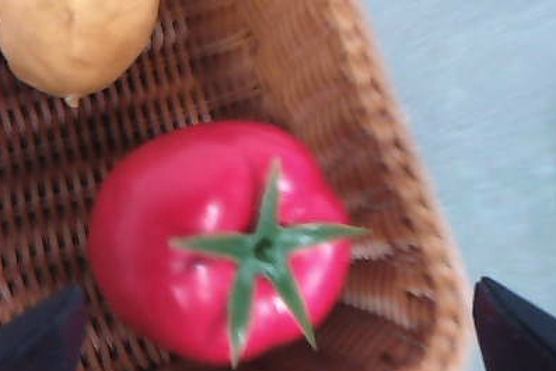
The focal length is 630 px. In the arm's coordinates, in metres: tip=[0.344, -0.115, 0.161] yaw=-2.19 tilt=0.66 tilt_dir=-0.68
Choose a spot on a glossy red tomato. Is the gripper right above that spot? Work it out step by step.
Glossy red tomato: at (221, 238)
Spot straight below the gripper: (276, 315)
Offset right in the picture ~ -0.016 m
Offset up in the picture ~ 0.021 m
Picture right, in the arm's axes = (cos(yaw), sin(yaw)) = (cos(-2.19), sin(-2.19)) = (-0.580, -0.814)
Picture up, in the arm's axes = (-sin(yaw), cos(yaw)) = (0.814, -0.580)
Move = offset right * picture right + offset up * picture up = -0.016 * (-0.580, -0.814) + 0.021 * (0.814, -0.580) = (0.026, 0.001) m
Target = tip + move = (0.344, -0.115) + (0.026, 0.001) = (0.370, -0.114) m
Length of the move = sqrt(0.026**2 + 0.001**2) = 0.026 m
Lined up (within 0.02 m)? 0.026 >= 0.02, so no
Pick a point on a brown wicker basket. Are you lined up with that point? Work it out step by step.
Brown wicker basket: at (376, 104)
Spot straight below the gripper: (276, 315)
Offset right in the picture ~ 0.035 m
Offset up in the picture ~ 0.070 m
Picture right, in the arm's axes = (cos(yaw), sin(yaw)) = (cos(-2.19), sin(-2.19)) = (-0.580, -0.814)
Picture up, in the arm's axes = (-sin(yaw), cos(yaw)) = (0.814, -0.580)
Move = offset right * picture right + offset up * picture up = 0.035 * (-0.580, -0.814) + 0.070 * (0.814, -0.580) = (0.037, -0.069) m
Target = tip + move = (0.344, -0.115) + (0.037, -0.069) = (0.381, -0.184) m
Length of the move = sqrt(0.037**2 + (-0.069)**2) = 0.078 m
Lined up (within 0.02 m)? 0.078 >= 0.02, so no
